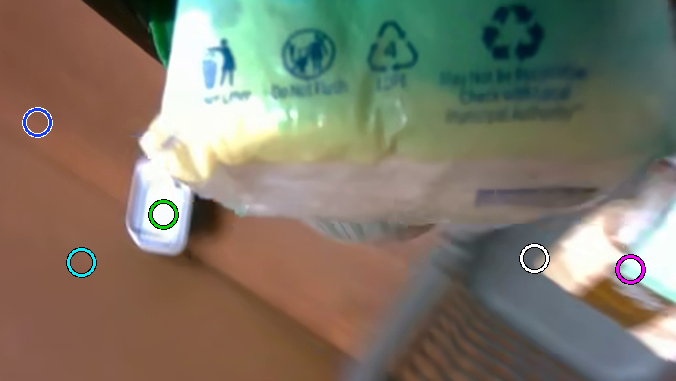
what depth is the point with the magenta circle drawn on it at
41.6 centimetres.
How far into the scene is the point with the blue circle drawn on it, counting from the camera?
77.2 centimetres.
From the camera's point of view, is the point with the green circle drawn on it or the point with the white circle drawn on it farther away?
The point with the green circle drawn on it.
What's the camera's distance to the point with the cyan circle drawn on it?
60.1 centimetres.
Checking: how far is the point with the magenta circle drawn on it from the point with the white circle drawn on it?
9.2 centimetres.
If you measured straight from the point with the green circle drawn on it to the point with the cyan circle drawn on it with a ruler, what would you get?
12.7 centimetres.
